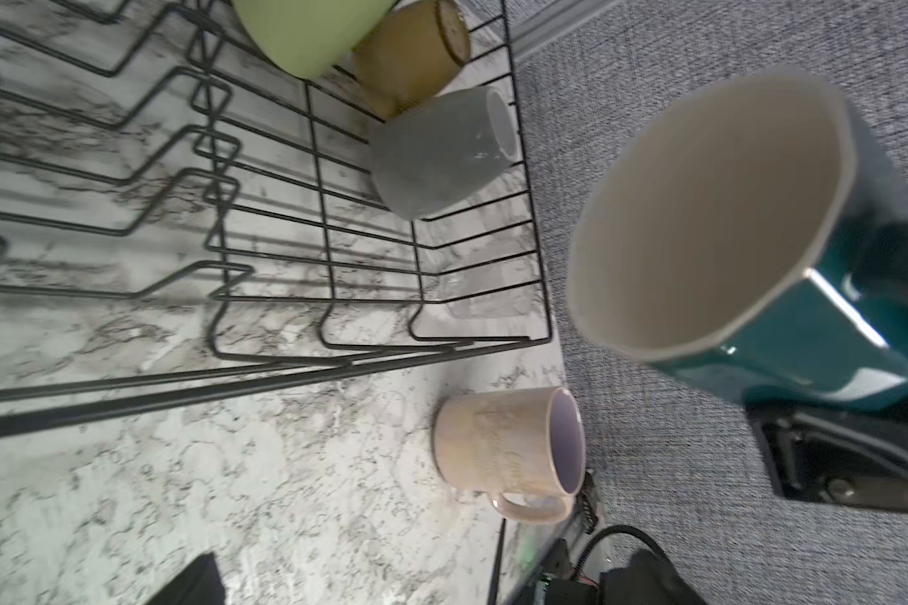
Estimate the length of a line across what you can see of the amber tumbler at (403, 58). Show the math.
Physical size ≈ 9.6 cm
Edges: (358, 82), (466, 25)
Size in pixels = √((466 - 358)² + (82 - 25)²) = 122 px
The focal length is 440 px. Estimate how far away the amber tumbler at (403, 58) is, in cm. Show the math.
Distance from the camera = focal length × physical size / size in pixels = 440 × 9.6 / 122 = 34.6 cm
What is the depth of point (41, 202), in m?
0.204
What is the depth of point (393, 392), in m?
0.380
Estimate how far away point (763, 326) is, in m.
0.105
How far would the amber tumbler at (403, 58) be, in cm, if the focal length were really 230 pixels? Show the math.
Distance from the camera = focal length × physical size / size in pixels = 230 × 9.6 / 122 = 18.1 cm
